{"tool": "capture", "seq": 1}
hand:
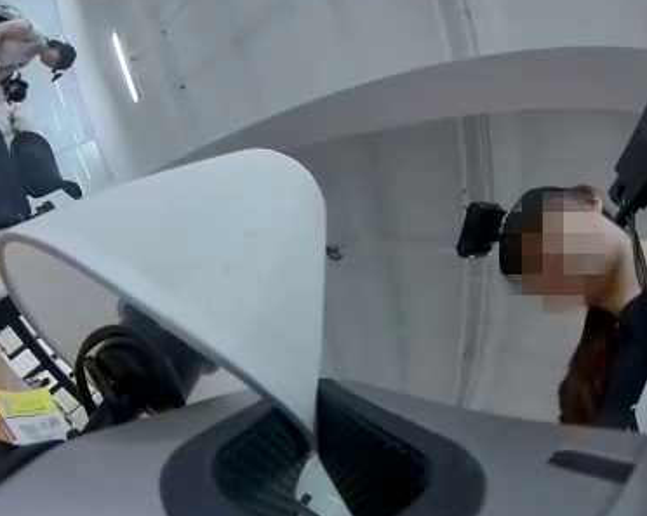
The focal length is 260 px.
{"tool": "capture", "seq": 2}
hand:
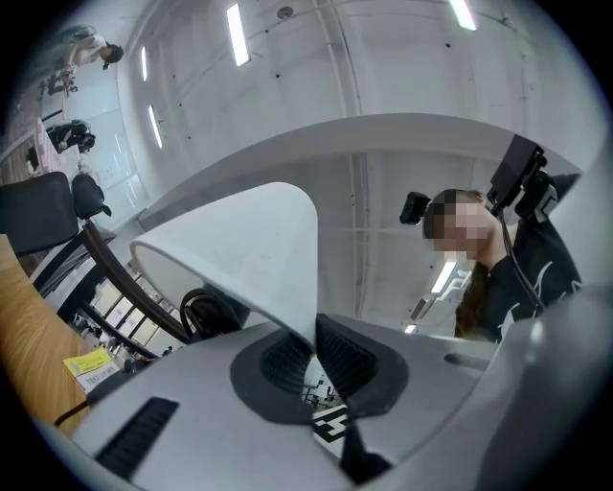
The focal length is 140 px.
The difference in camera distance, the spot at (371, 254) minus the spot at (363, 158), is 0.98 meters.
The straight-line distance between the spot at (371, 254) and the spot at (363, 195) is 1.25 meters.
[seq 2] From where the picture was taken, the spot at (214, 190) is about 3.37 meters away.
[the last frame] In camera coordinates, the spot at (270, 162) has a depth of 1.11 meters.
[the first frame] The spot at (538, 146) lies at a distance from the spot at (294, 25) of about 2.64 meters.
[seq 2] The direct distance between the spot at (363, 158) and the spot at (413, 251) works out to 1.90 meters.
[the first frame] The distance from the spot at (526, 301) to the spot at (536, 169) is 1.35 meters.
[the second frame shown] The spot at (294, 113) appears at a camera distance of 1.88 meters.
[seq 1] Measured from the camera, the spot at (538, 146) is 1.69 meters away.
